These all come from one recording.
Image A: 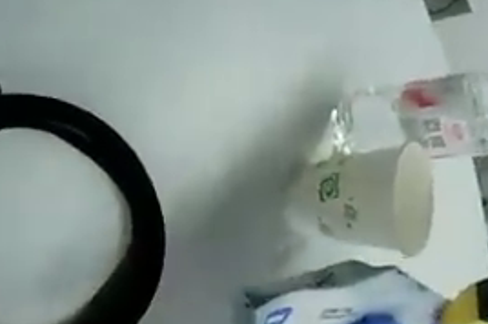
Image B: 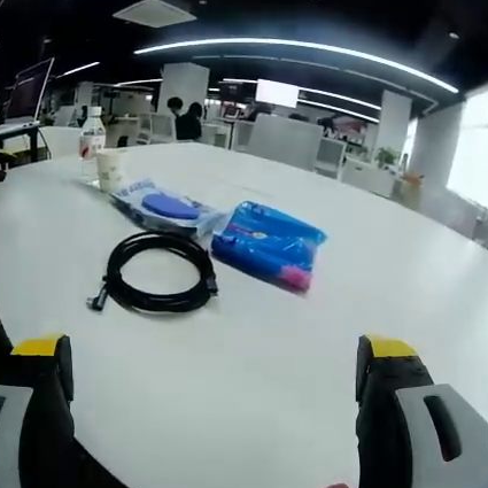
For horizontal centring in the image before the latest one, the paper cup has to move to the left.
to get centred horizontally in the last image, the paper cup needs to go right.
